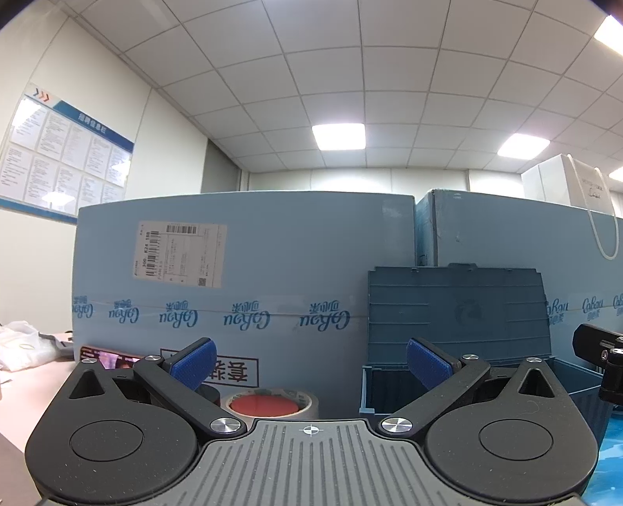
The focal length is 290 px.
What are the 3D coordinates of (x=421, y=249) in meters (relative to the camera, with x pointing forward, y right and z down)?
(0.297, 0.117, -0.005)

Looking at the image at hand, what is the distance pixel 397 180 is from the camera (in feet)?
12.814

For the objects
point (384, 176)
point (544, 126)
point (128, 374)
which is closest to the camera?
point (128, 374)

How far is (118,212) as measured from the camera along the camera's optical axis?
322mm

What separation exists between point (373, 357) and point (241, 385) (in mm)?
152

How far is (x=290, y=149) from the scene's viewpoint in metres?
3.573

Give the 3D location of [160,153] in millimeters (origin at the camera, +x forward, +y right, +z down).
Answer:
(2361, -1402, -946)

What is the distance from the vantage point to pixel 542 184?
1.116 ft

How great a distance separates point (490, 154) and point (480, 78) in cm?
158.0

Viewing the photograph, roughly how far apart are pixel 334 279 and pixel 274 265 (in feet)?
0.212

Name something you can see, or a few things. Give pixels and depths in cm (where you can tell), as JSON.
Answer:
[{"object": "red-cored tape roll", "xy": [268, 404], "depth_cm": 23.7}, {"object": "pink desk", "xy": [29, 386]}, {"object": "pale blue cardboard cartons", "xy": [272, 273], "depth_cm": 30.6}]

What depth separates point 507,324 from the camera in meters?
0.232

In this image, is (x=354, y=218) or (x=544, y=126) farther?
(x=544, y=126)

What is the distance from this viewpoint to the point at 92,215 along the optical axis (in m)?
0.325

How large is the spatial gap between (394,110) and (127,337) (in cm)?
291.8

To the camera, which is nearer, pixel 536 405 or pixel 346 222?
pixel 536 405

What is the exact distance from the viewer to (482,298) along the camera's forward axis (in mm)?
248

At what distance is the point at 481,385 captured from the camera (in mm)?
80
